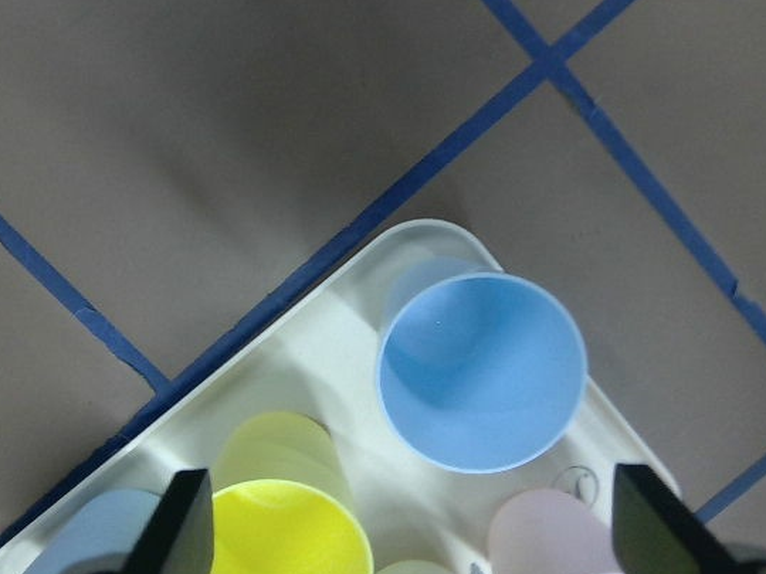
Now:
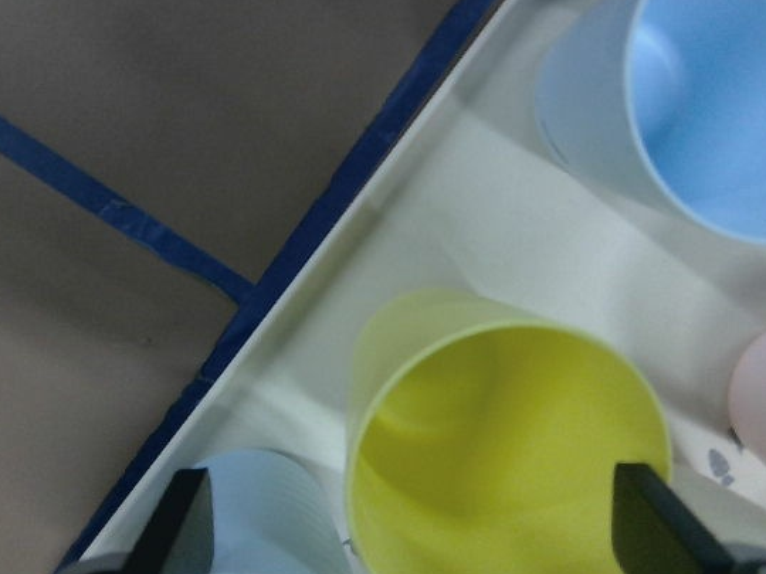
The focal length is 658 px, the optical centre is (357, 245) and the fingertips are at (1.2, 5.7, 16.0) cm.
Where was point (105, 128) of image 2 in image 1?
[91, 259]
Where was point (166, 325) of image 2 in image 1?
[103, 395]
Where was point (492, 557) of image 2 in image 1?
out of view
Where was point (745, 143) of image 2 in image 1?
[496, 385]
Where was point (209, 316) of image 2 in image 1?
[134, 396]
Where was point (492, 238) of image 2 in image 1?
[341, 387]
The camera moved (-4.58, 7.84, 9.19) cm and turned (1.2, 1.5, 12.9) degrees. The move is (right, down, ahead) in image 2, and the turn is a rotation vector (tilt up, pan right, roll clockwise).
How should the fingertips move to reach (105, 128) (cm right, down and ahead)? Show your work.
In image 1: (91, 259)
Lens distortion: small
Corrected for the turn = (91, 259) rotated by (-1.2, -1.5, -12.9) degrees = (82, 335)
Shift in y = 335 - 128 = 207 px
Pixels from centre = 335 - 245 = 90 px
Depth = (focal length * move down - pixels from centre * move ahead) / shift = (658 * 7.84 - 90 * 9.19) / 207 = (5158.72 - 827.1) / 207 = 4331.62 / 207 = 20.9 cm
Right of the camera = (x - centre x) * depth / focal length = (105 - 357) * 20.9 / 658 = -8.0 cm
Down from the camera = (y - centre y) * depth / focal length = (128 - 245) * 20.9 / 658 = -3.7 cm
From the fingertips = (right, down, depth) - fingertips = (-8.0, -3.7, 20.9) - (1.2, 5.7, 16.0) = (-9.2, -9.4, 4.9) cm
Between the fingers? no
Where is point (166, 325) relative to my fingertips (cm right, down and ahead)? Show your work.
In image 1: (103, 395)
Lens distortion: small
Corrected for the turn = (103, 395) rotated by (-1.2, -1.5, -12.9) degrees = (124, 467)
Shift in y = 467 - 325 = 142 px
Pixels from centre = 467 - 245 = 222 px
Depth = (focal length * move down - pixels from centre * move ahead) / shift = (658 * 7.84 - 222 * 9.19) / 142 = (5158.72 - 2040.18) / 142 = 3118.54 / 142 = 22.0 cm
Right of the camera = (x - centre x) * depth / focal length = (166 - 357) * 22.0 / 658 = -6.4 cm
Down from the camera = (y - centre y) * depth / focal length = (325 - 245) * 22.0 / 658 = 2.7 cm
From the fingertips = (right, down, depth) - fingertips = (-6.4, 2.7, 22.0) - (1.2, 5.7, 16.0) = (-7.6, -3.0, 6.0) cm
Between the fingers? no
